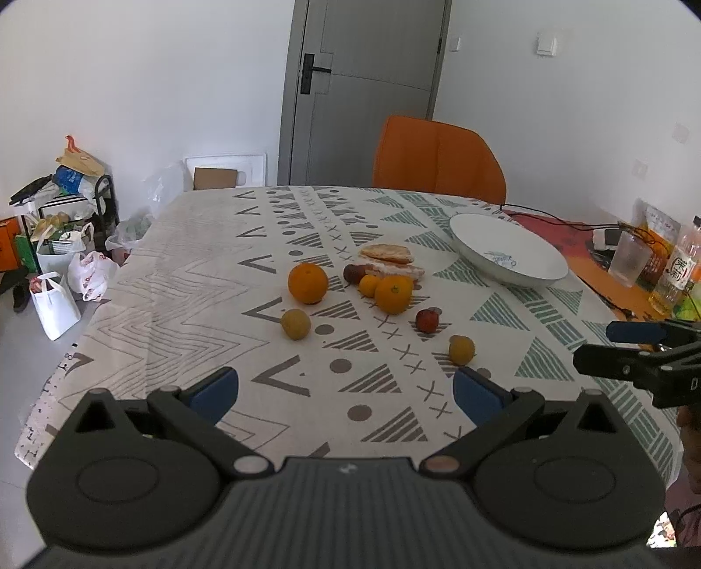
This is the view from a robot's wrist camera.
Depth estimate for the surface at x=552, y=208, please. 102.1 cm
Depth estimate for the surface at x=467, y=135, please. 94.1 cm
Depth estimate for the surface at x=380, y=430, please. 22.4 cm
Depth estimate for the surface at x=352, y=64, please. 145.2 cm
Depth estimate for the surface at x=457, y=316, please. 34.7 cm
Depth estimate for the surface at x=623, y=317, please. 41.5 cm
